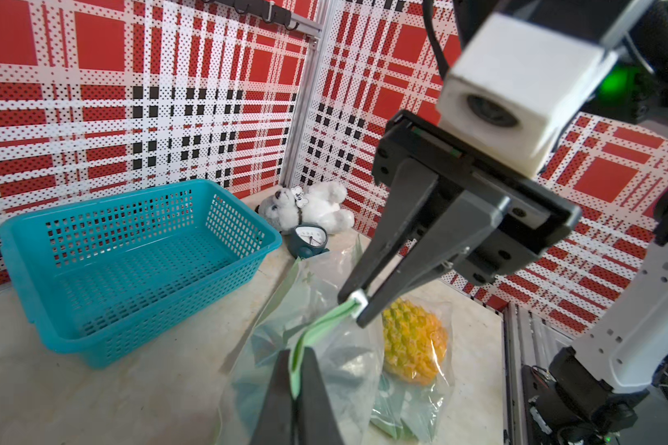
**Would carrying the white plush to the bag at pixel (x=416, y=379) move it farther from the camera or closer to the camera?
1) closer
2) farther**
1) closer

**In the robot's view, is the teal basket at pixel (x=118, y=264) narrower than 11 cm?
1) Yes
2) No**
2) No

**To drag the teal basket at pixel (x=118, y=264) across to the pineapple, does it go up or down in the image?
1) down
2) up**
1) down

